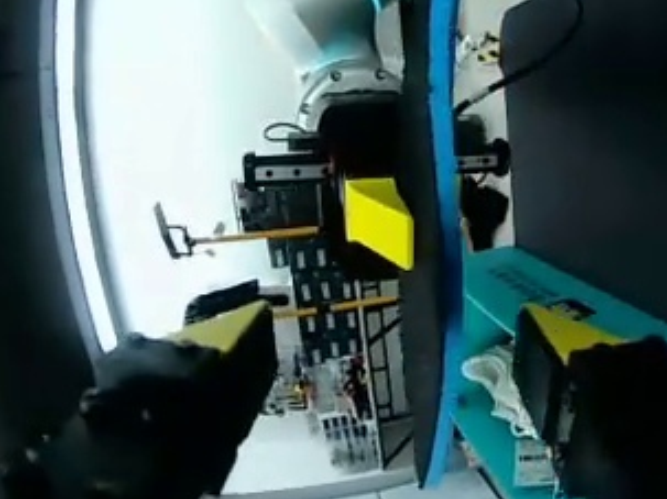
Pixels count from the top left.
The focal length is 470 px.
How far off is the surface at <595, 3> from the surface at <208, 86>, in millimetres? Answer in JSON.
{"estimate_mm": 2803}

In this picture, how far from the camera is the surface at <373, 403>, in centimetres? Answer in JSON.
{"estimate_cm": 329.8}

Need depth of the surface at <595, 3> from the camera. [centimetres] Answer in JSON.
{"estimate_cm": 43.0}

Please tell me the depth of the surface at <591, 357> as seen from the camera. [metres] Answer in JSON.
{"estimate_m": 0.081}

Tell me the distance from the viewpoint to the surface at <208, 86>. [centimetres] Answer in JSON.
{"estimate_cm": 286.5}

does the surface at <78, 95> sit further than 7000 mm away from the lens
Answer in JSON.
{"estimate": false}

